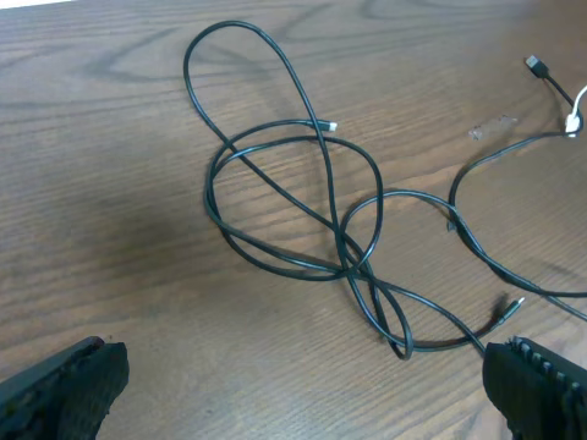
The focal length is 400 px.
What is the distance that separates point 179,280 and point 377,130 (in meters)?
0.255

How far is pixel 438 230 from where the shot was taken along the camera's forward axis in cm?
38.2

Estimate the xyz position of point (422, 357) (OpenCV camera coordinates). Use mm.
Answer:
(106, 113, 322)

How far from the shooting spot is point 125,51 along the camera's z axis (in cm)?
40.5

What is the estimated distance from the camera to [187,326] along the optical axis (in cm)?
29.9

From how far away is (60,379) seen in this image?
0.074 meters

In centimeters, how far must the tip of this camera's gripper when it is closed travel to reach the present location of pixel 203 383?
21.6

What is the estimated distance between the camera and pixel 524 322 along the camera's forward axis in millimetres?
353

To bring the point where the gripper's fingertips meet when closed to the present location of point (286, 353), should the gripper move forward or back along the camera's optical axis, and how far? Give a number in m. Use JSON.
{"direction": "forward", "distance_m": 0.208}

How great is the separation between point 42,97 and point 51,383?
14.61 inches

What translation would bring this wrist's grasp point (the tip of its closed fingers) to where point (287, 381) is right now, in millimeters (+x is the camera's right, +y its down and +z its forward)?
(-7, 86, 199)

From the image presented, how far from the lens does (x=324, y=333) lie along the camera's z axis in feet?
1.035

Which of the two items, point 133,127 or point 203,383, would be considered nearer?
point 203,383

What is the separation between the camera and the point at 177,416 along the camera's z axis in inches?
10.70

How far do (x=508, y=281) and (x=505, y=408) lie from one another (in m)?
0.326

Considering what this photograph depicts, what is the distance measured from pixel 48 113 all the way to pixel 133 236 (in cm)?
14.4

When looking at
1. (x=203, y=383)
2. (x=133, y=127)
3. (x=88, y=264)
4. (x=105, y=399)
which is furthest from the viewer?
(x=133, y=127)

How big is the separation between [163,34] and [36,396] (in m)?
0.434

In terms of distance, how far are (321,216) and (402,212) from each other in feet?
0.276

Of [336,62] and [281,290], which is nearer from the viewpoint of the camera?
[281,290]

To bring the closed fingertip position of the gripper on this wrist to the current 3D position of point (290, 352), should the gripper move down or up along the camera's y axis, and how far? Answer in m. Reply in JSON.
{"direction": "down", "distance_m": 0.068}

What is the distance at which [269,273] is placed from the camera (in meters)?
0.330

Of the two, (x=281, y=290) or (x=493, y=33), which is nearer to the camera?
(x=281, y=290)

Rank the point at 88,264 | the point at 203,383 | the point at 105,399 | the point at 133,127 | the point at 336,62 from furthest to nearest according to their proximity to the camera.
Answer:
the point at 336,62
the point at 133,127
the point at 88,264
the point at 203,383
the point at 105,399

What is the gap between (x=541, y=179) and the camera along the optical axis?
44.0cm

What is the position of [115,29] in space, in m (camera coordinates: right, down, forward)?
(-0.184, -0.196, 0.415)

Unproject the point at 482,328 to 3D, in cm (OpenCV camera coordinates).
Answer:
(16.7, 9.6, 34.3)
